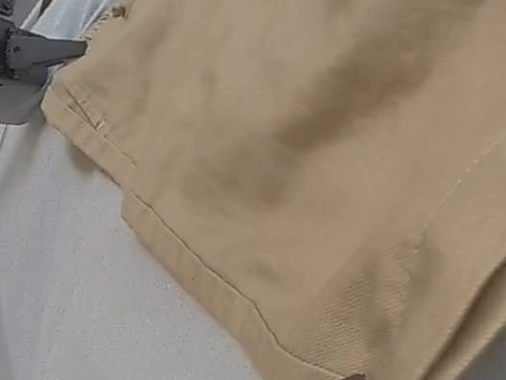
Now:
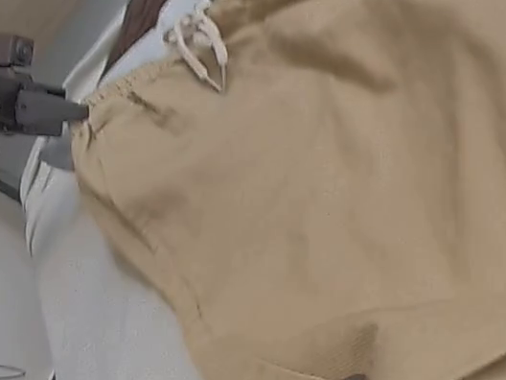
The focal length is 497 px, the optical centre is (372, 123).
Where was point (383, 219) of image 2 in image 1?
[282, 69]
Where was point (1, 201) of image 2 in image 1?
out of view
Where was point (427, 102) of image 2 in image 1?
out of view
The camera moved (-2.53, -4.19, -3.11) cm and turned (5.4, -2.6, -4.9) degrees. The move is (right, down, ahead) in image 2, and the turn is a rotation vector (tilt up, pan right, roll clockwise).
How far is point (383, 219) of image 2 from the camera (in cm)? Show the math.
Same point in image 1: (282, 69)
Lens distortion: small
Corrected for the turn = (282, 69) rotated by (-5.4, 2.6, 4.9) degrees = (308, 110)
Parallax in y = 110 − 219 = -109 px
Pixels from centre = 110 − 123 = -13 px
Depth = (focal length × move down − pixels from centre × move ahead) / parallax = (497 × (-4.19) − (-13) × (-3.11)) / (-109) = (-2082.43 − 40.43) / (-109) = -2122.86 / (-109) = 19.5 cm
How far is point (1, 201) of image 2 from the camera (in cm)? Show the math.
Same point in image 1: out of view, so can't triangulate
Depth by eye ≈ 94.5 cm
